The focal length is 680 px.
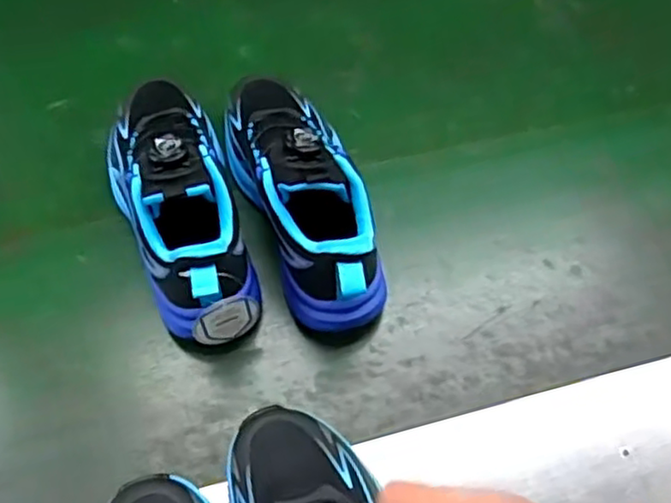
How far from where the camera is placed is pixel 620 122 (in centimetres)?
64.2

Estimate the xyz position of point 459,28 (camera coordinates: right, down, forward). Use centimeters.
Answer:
(13.0, -23.4, 71.6)

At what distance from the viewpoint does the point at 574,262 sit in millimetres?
569

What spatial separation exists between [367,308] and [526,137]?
243mm

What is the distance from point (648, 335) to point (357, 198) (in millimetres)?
259

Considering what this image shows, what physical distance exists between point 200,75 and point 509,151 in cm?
30.4

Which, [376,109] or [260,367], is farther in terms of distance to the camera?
[376,109]

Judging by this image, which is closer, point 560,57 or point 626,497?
point 626,497

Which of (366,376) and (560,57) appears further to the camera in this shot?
(560,57)

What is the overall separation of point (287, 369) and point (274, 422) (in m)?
0.098

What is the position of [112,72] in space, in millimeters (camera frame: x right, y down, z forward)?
(-217, -174, 664)

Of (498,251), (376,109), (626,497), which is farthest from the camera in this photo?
(376,109)

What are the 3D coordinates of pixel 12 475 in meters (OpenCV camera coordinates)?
(-0.221, 0.153, 0.468)

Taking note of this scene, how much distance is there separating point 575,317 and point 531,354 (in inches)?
2.02

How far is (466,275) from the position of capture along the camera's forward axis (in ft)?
1.831

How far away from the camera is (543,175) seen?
1.995 ft

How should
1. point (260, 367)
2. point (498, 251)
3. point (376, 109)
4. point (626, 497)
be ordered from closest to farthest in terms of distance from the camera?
point (626, 497), point (260, 367), point (498, 251), point (376, 109)

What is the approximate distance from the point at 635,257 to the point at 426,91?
24.2 centimetres

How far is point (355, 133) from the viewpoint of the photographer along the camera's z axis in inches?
24.75

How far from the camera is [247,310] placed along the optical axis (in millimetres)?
491

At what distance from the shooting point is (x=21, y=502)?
1.505ft

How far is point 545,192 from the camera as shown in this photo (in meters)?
0.601

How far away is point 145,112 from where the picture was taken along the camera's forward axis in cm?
57.2
